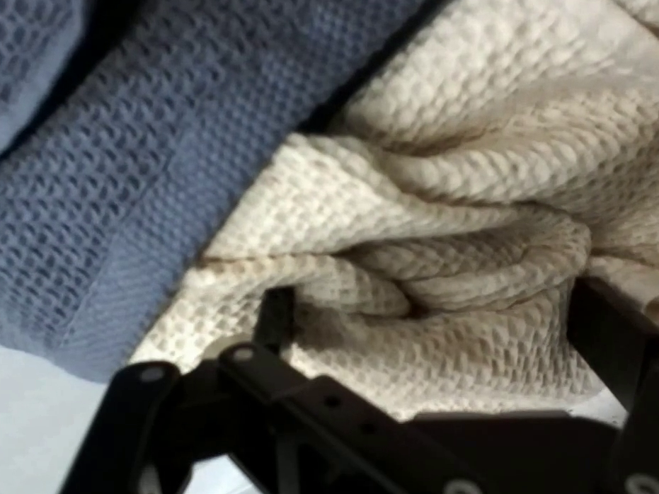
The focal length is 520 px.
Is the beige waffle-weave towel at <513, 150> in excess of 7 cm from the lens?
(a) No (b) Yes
b
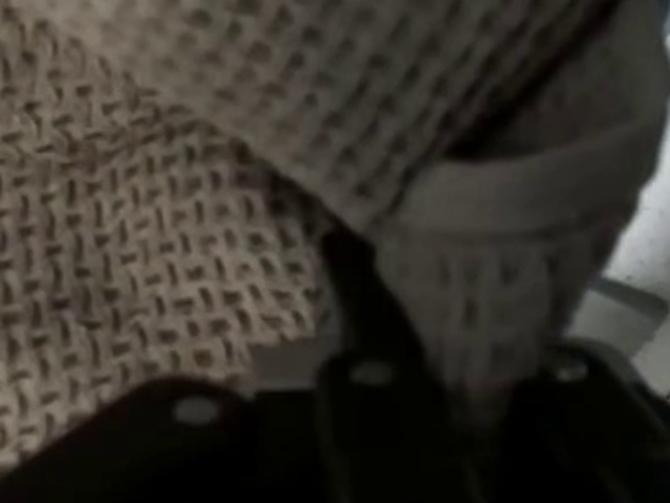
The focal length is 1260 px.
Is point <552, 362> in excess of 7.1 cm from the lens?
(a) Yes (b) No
a
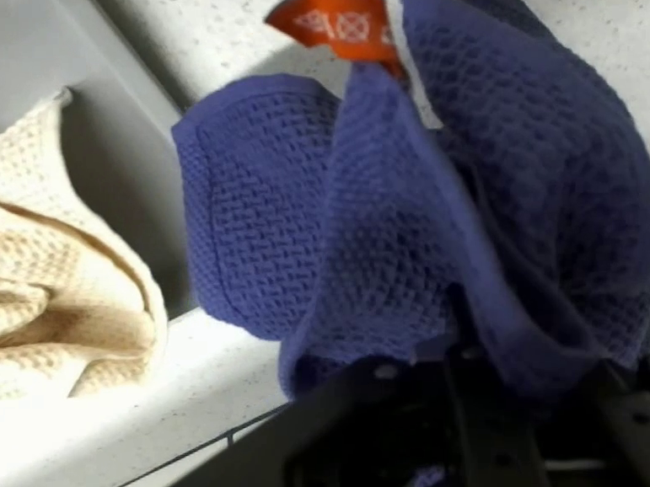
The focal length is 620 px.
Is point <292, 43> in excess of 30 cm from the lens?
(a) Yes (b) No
b
